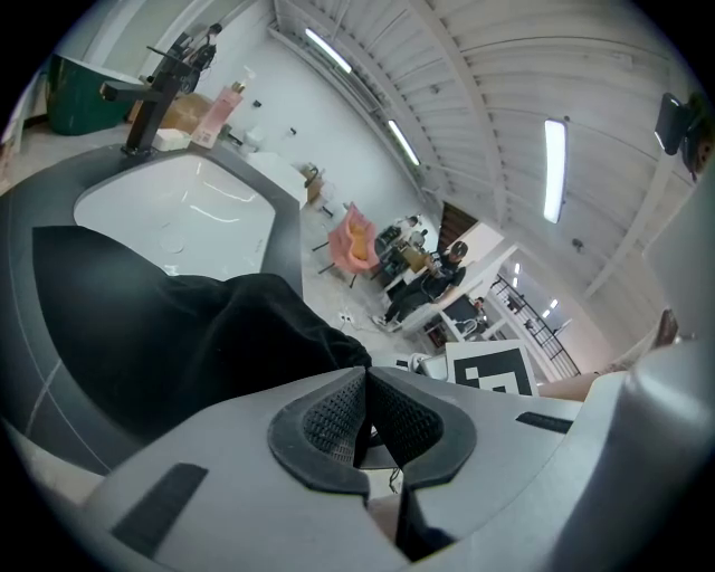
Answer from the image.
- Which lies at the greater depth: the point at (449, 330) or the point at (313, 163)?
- the point at (313, 163)
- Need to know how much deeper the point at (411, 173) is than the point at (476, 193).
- 1.14 meters
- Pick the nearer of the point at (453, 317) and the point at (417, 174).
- the point at (453, 317)
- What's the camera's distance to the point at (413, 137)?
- 2.87 meters
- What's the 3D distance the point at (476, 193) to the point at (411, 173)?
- 1.95 meters
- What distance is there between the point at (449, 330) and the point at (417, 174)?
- 4.21 meters
